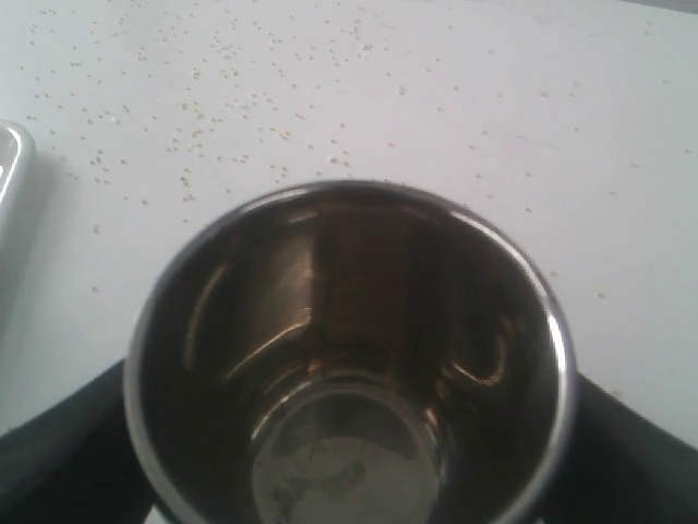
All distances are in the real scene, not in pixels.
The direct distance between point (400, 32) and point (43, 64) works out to 0.201 meters.
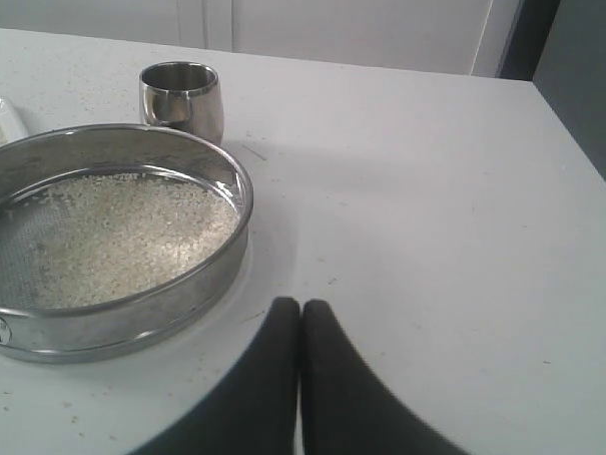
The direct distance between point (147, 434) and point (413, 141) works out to 0.399 meters.
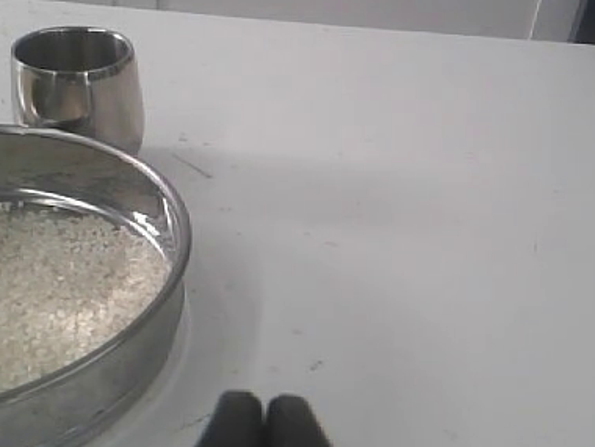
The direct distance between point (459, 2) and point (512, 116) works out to 0.498 meters.
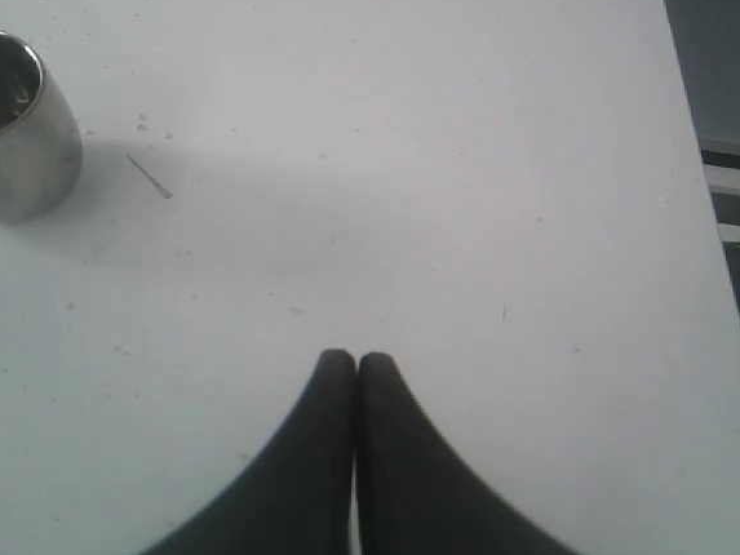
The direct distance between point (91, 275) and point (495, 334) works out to 0.219 meters.
